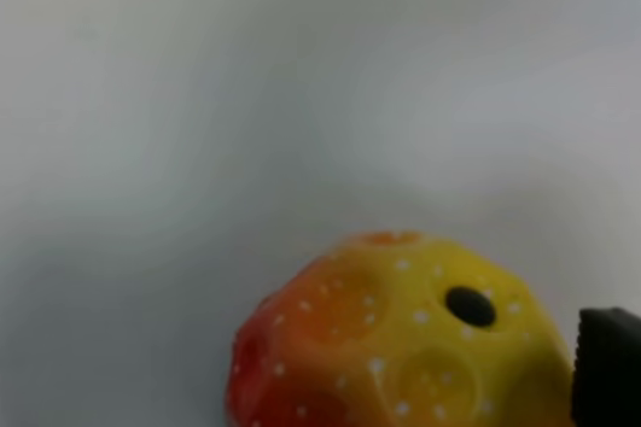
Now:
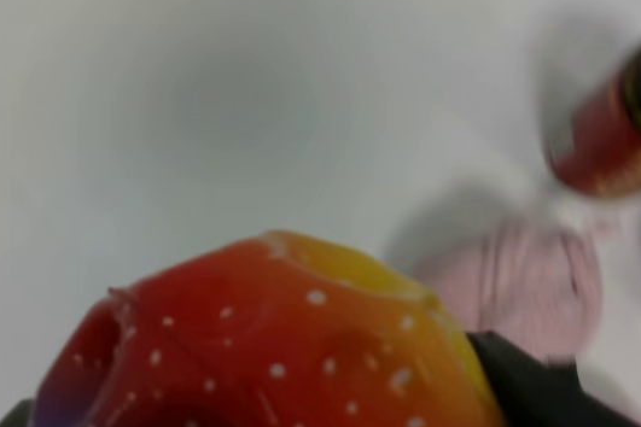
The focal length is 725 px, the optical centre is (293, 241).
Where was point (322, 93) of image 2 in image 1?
[476, 78]
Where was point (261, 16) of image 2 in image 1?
out of view
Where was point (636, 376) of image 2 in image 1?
out of view
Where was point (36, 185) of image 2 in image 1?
out of view
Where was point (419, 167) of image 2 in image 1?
out of view
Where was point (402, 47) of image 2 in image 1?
out of view
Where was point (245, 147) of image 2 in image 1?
[293, 174]
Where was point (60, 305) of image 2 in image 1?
out of view
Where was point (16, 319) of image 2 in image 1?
out of view
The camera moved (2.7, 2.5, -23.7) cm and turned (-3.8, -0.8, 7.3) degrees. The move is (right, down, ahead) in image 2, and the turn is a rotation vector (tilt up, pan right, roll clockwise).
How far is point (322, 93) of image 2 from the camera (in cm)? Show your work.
Same point in image 1: (476, 78)
Lens distortion: small
With the camera's turn undone = (476, 78) rotated by (3.8, 0.8, -7.3) degrees = (464, 3)
Shift in x = 464 − 322 = 142 px
Pixels from centre = 464 − 293 = 171 px
Depth = (focal length × move right − pixels from centre × move ahead) ÷ shift = (725 × 2.7 − 171 × (-23.7)) ÷ 142 = (1957.5 − (-4052.7)) ÷ 142 = 6010.2 ÷ 142 = 42.3 cm
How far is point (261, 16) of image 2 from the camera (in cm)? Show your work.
Same point in image 1: out of view, so can't triangulate
Depth ≈ 43.8 cm
